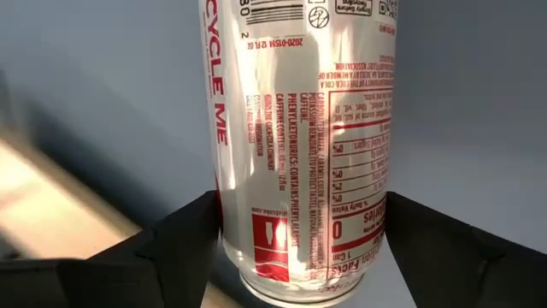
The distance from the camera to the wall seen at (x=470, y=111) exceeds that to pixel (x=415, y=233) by 3.4cm.
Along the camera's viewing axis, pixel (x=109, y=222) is 22.1cm out.
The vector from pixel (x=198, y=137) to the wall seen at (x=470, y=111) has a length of 16.1cm.
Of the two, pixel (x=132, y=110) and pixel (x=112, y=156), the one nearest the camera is pixel (x=132, y=110).
